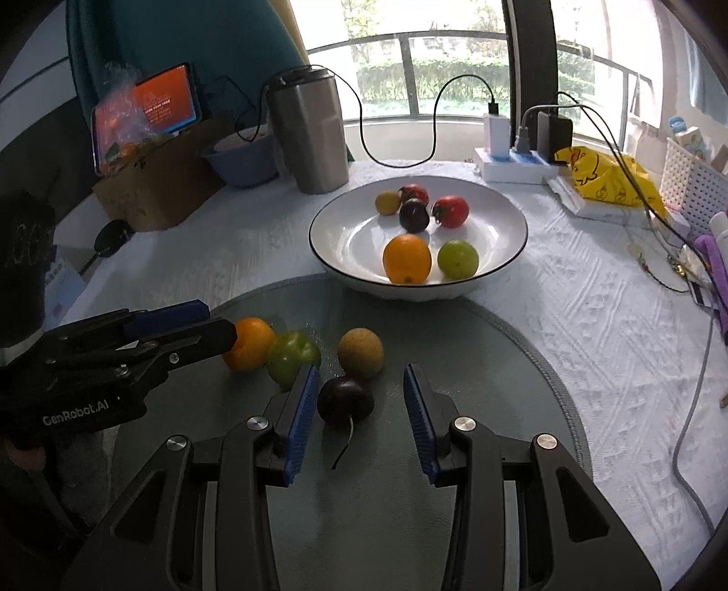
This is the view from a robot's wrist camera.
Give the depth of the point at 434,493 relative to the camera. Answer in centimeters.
10 cm
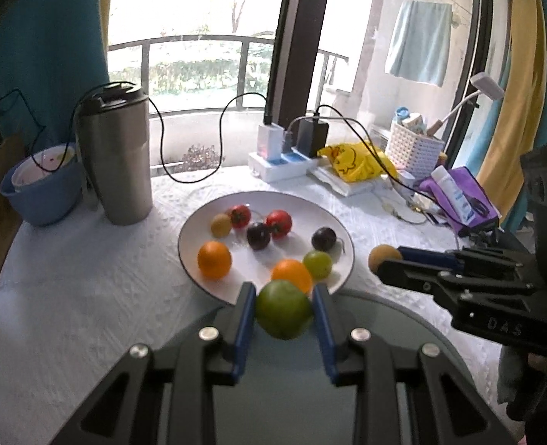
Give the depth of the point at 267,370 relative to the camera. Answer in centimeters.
15 cm
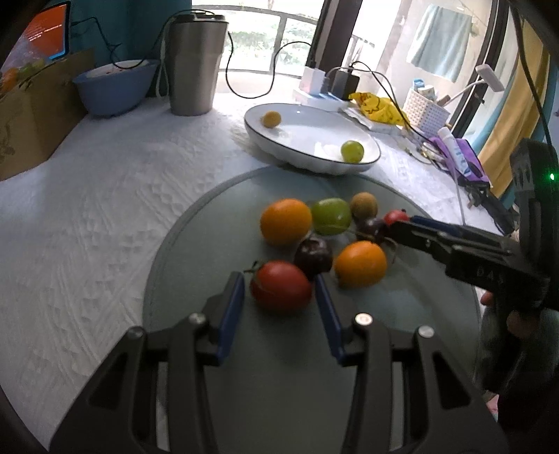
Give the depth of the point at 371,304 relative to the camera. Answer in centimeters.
14 cm
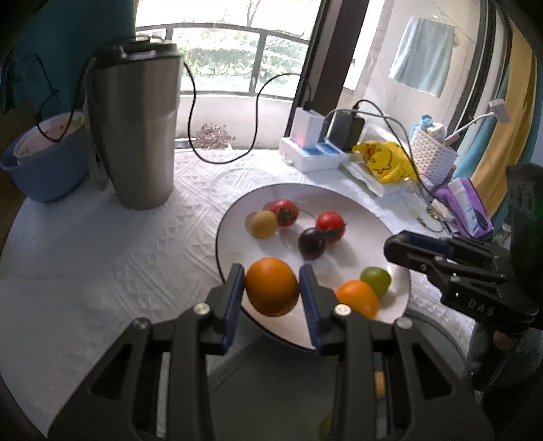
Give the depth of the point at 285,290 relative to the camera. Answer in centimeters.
11 cm
